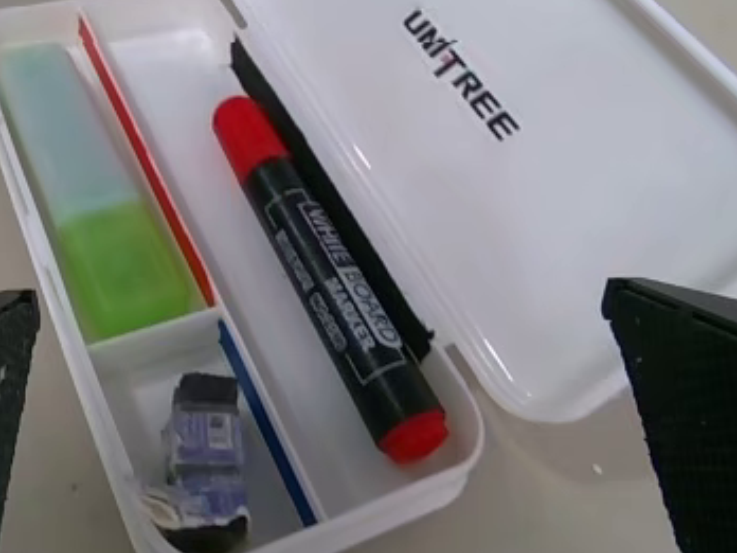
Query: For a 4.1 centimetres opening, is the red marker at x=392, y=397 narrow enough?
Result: yes
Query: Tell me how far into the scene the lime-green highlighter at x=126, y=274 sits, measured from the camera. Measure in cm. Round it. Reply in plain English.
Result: Around 23 centimetres.
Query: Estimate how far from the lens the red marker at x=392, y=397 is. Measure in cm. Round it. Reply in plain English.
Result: Close to 20 centimetres.
